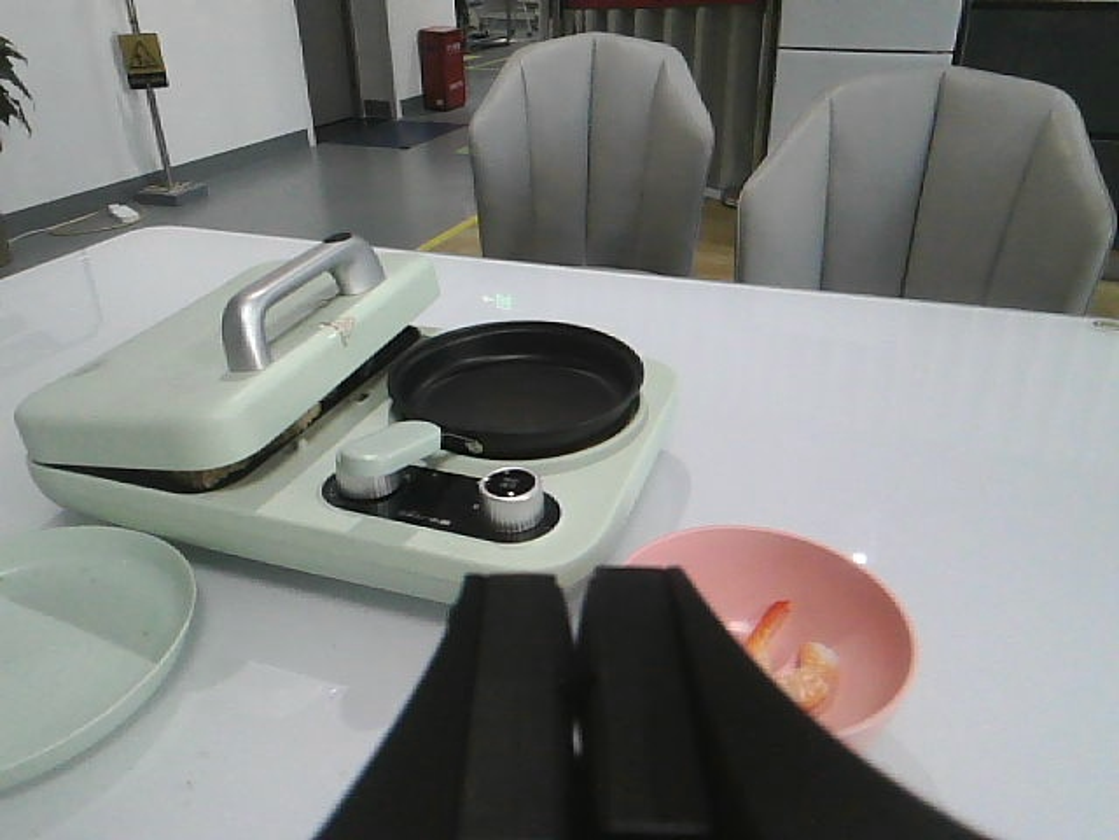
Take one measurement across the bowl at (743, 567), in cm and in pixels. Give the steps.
Real span: about 12.0 cm
Opposite edges: (700, 529), (903, 696)
Span in the image = sqrt((903 - 700)^2 + (696 - 529)^2) = 263 px
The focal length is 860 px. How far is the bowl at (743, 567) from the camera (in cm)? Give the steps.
Depth = focal length * real span / span in the image = 860 * 12.0 / 263 = 39.2 cm
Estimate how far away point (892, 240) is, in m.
1.276
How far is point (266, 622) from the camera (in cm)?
46.2
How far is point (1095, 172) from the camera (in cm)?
108.8
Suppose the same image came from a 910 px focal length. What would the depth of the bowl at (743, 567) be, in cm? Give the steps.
Depth = focal length * real span / span in the image = 910 * 12.0 / 263 = 41.5 cm
